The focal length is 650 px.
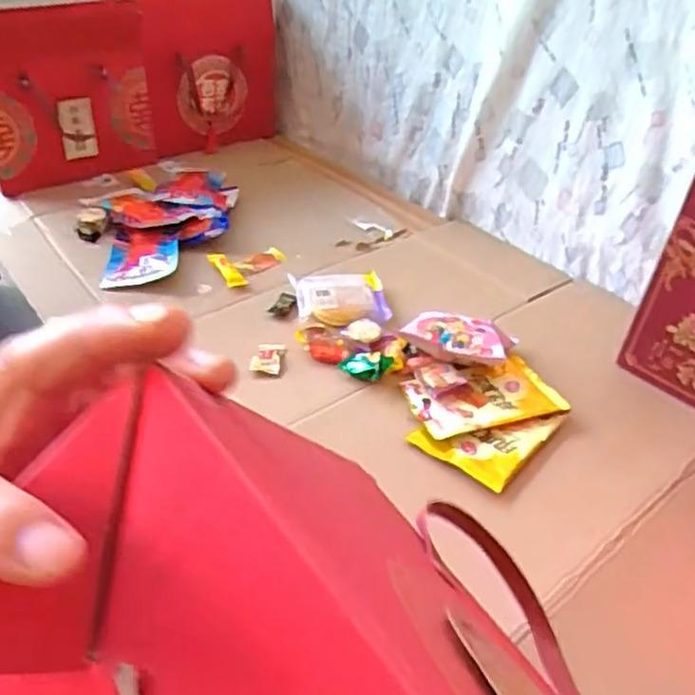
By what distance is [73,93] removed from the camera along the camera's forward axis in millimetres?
1010

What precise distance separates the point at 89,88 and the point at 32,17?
0.118 meters

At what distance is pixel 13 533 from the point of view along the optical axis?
0.136 metres

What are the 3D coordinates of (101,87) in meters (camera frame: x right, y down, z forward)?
(-0.386, -0.406, 1.024)

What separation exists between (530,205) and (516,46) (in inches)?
8.48

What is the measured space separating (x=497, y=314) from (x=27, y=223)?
2.301 ft

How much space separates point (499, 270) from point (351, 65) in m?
0.521

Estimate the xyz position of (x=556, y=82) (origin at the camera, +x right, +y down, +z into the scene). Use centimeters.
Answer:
(27.8, -35.2, 86.8)

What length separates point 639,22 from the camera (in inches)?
29.79

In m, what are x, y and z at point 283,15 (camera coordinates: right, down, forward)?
(-0.128, -0.661, 1.304)

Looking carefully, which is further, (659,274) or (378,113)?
(378,113)

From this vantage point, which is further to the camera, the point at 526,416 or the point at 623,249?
the point at 623,249

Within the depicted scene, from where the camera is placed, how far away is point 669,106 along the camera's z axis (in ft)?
2.521

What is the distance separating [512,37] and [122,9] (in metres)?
0.583

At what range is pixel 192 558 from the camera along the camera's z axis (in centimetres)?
15.4

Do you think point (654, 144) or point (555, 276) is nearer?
point (654, 144)

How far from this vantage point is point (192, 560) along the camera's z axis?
154mm

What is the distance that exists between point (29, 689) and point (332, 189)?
1.050 meters

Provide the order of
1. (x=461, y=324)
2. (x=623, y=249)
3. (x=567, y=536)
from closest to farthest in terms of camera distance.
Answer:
(x=567, y=536) → (x=461, y=324) → (x=623, y=249)

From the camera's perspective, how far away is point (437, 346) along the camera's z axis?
0.707 meters

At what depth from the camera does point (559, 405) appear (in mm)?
685

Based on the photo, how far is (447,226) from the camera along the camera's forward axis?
105.7cm

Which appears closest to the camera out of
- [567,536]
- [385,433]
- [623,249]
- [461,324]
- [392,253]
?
[567,536]
